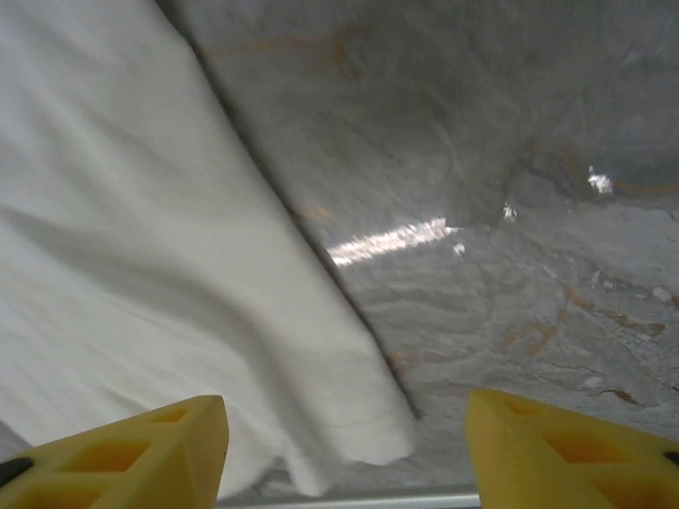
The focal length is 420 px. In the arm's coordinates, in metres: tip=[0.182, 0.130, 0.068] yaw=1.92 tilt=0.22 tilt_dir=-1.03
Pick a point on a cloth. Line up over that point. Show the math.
Cloth: at (161, 281)
Spot straight below the gripper: (378, 280)
Error right in the image ≈ -0.085 m
Error up in the image ≈ -0.008 m
Image right, in the arm's axes = (cos(yaw), sin(yaw)) = (cos(1.92), sin(1.92)) = (-0.342, 0.940)
Image up, in the arm's axes = (-sin(yaw), cos(yaw)) = (-0.940, -0.342)
Move = error right × image right + error up × image up = -0.085 × (-0.342, 0.940) + (-0.008) × (-0.940, -0.342) = (0.037, -0.077) m
New position = tip + move = (0.182, 0.130) + (0.037, -0.077) = (0.219, 0.053) m
Distance to move = √(0.037² + (-0.077)²) = 0.085 m
Lined up before moving (within 0.02 m)? 0.085 ≥ 0.02, so no
